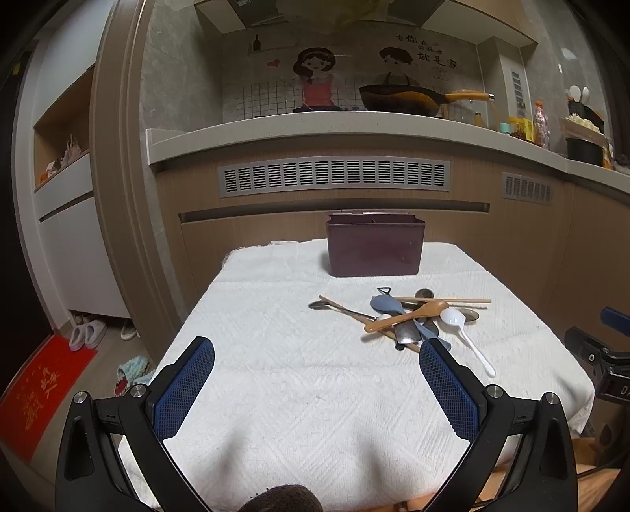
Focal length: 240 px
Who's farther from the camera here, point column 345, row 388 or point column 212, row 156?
Point column 212, row 156 sits farther back.
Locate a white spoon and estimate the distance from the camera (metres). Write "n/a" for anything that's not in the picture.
column 465, row 335, 0.272 meters
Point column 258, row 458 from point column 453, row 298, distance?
About 0.372 meters.
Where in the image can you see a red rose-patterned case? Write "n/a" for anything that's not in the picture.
n/a
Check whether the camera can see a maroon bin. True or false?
true
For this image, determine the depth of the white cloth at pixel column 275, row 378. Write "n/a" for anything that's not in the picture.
It's about 0.249 meters away.
